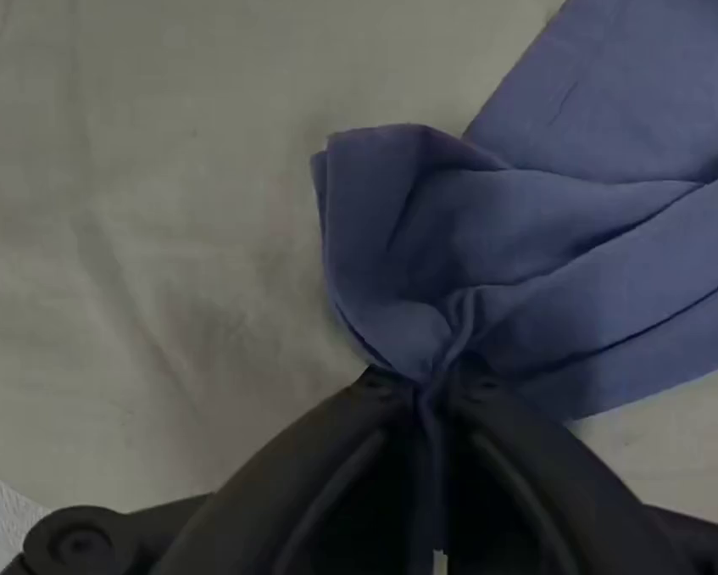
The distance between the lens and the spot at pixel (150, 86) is 142 mm.
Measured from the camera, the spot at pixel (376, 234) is 129 mm away.
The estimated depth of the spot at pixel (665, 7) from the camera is 140 mm.
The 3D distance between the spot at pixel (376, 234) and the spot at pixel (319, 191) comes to 20 mm.
